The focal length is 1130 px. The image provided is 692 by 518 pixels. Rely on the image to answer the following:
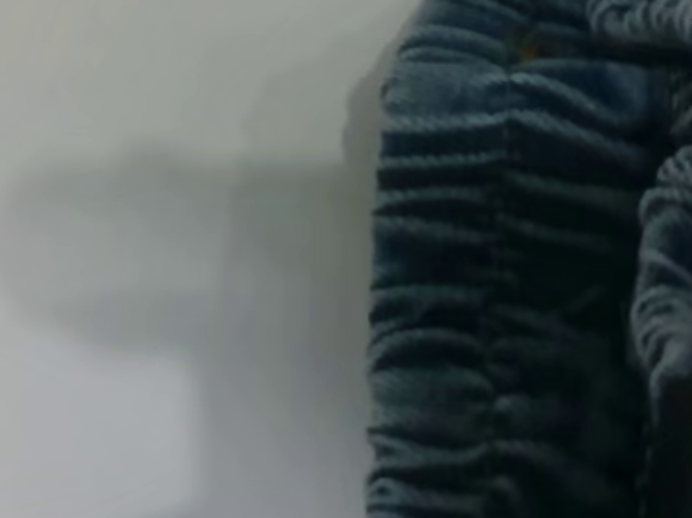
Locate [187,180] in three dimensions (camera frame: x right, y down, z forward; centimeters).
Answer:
(-2.7, -1.3, 18.9)

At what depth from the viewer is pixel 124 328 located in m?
0.187

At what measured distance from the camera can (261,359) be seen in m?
0.189

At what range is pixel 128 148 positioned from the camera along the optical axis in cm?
18.9

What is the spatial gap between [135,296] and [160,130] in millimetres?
28

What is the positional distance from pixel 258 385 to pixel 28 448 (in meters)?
0.038

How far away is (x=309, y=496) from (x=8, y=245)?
0.212ft

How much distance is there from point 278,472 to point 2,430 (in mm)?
45

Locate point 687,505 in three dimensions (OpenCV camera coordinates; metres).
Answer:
(0.030, 0.022, 0.103)

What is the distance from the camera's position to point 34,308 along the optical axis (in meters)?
0.186

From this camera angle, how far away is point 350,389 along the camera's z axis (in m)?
0.190

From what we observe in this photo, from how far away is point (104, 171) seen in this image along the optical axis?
188 millimetres

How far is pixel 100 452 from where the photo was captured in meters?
0.186

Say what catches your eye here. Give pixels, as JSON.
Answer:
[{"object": "gathered waistband", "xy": [513, 213]}]

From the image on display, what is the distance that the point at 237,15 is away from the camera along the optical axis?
0.192 metres
